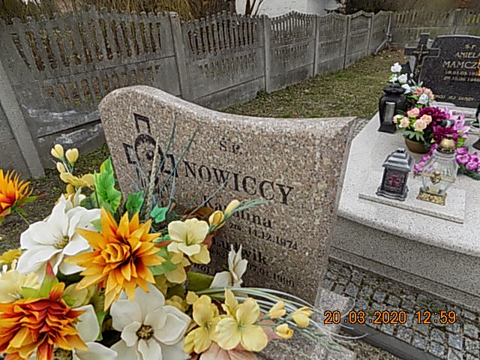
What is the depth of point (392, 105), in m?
2.39
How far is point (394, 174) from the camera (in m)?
1.48
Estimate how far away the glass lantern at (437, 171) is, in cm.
145.6
